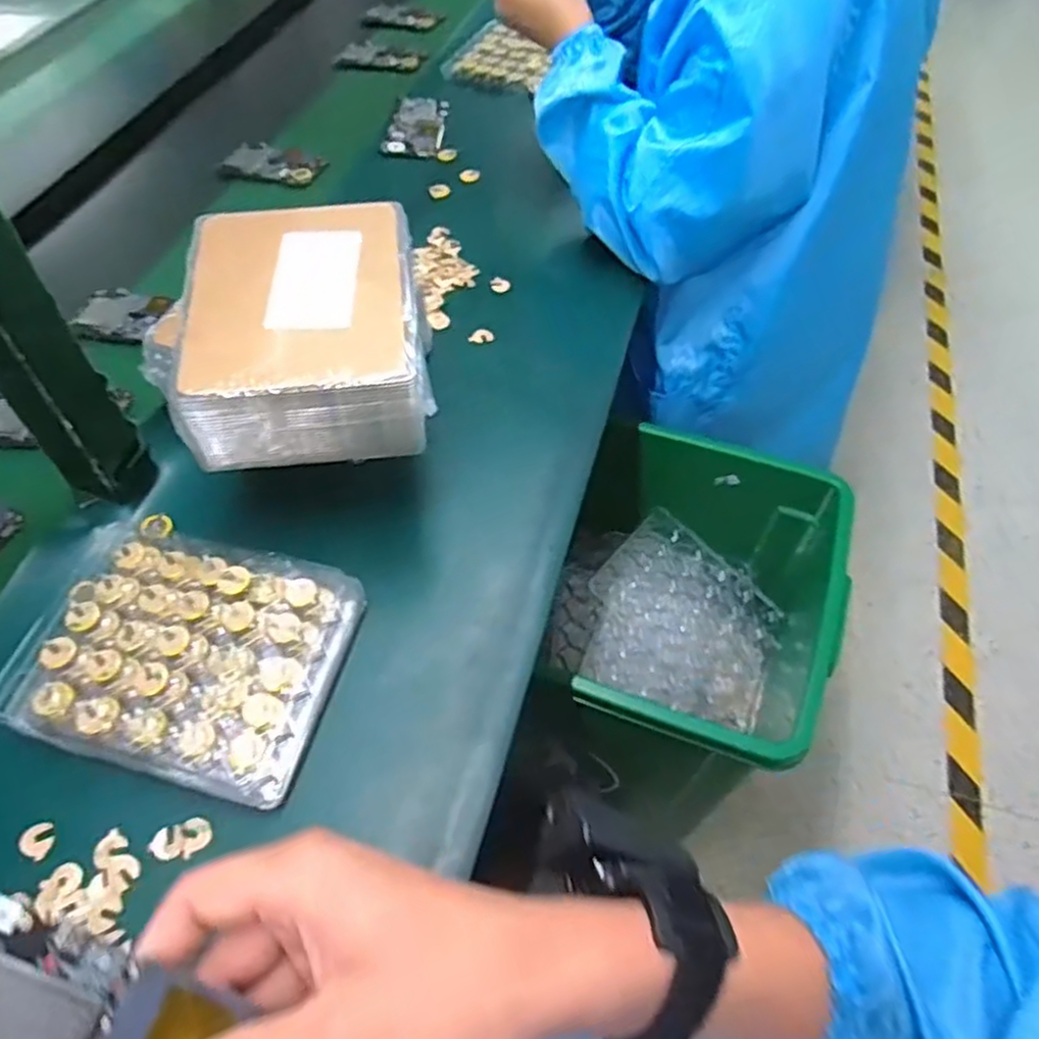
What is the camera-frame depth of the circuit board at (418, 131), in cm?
85.5
